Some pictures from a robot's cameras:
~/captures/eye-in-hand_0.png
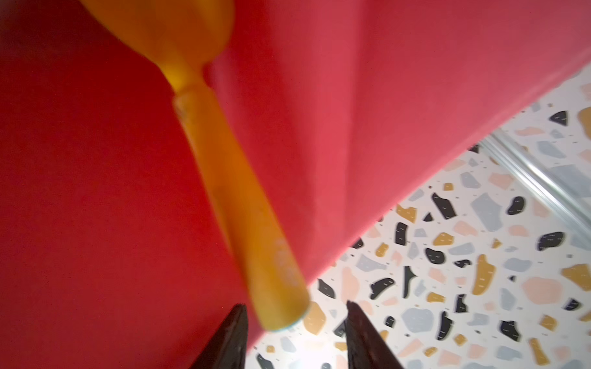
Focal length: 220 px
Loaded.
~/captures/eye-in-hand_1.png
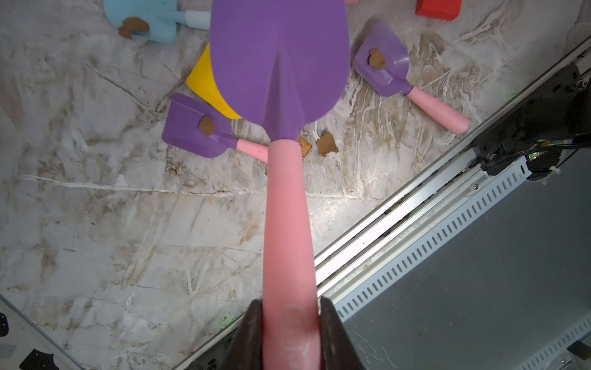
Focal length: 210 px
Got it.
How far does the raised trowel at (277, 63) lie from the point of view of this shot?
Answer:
4.0 inches.
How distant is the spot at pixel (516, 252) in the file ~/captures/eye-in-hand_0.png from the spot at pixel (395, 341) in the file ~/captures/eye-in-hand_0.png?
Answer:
11.2 inches.
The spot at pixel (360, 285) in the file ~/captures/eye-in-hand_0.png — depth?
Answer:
17.7 inches.
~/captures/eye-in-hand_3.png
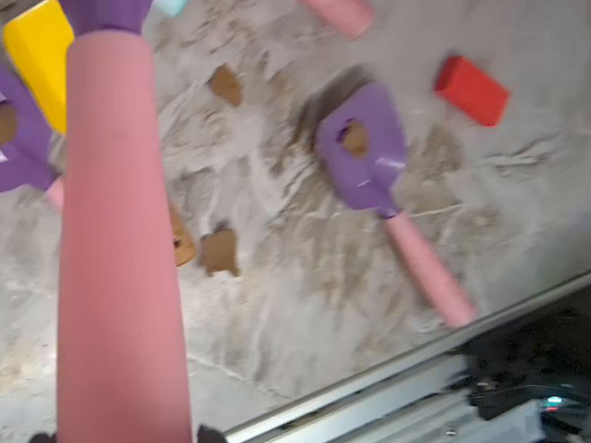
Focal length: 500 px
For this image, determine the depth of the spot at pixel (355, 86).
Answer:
16.9 inches.
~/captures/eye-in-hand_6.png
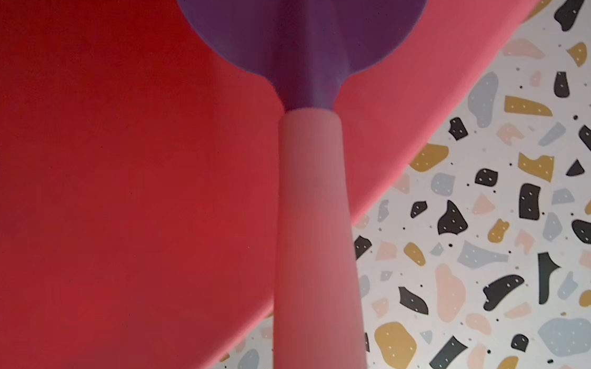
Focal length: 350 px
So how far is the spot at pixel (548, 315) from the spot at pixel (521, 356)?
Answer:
2.4 inches.
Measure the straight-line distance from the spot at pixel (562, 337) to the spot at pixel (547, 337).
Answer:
0.7 inches.
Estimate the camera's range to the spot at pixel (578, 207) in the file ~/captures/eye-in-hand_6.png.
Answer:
15.9 inches.
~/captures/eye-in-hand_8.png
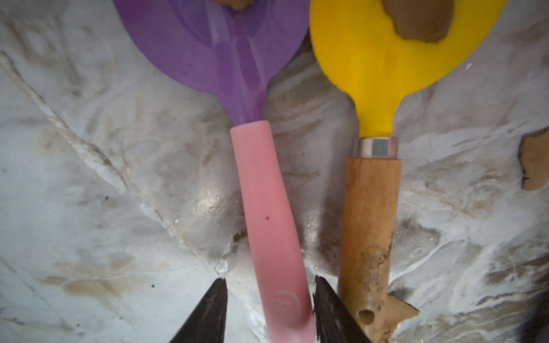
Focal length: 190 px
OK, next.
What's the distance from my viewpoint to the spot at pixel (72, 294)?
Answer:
4.5 inches.
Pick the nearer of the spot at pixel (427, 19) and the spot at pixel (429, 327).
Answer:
The spot at pixel (427, 19).
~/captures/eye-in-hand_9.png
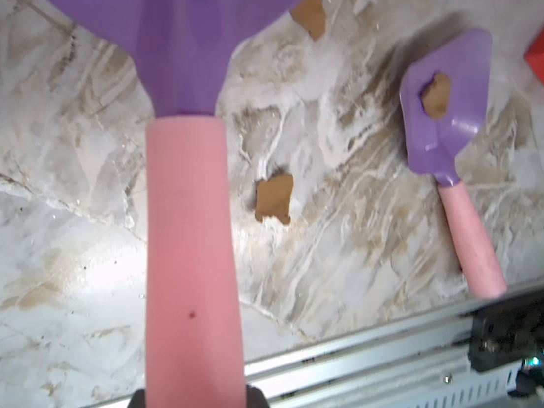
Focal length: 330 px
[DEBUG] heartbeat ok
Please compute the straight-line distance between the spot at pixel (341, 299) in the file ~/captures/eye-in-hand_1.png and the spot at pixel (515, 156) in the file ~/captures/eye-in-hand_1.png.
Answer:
14.3 inches.
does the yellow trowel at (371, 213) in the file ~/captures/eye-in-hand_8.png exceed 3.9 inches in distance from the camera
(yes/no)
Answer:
No.
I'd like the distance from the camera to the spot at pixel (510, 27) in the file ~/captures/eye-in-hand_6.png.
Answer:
4.5 inches.
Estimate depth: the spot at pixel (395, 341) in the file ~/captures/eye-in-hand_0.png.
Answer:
17.2 inches.
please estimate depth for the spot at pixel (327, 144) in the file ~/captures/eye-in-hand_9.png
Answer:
10.3 inches.
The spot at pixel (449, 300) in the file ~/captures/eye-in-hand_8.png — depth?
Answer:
5.0 inches.
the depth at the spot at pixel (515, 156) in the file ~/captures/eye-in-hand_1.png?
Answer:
13.3 inches.
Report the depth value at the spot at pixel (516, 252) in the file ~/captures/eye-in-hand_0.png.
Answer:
16.3 inches.
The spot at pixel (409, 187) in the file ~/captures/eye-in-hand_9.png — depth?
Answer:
11.9 inches.
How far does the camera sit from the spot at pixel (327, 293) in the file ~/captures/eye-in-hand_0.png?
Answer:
17.9 inches.
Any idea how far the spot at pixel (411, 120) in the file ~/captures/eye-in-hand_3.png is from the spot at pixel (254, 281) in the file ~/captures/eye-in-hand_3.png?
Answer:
7.2 inches.
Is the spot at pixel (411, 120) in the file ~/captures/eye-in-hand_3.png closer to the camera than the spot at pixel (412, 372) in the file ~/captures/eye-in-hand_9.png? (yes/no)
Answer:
No.
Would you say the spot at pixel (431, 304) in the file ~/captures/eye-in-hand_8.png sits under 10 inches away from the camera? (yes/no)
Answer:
Yes.
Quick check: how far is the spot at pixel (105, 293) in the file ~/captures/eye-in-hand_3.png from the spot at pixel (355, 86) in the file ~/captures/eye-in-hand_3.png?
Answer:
14.8 inches.
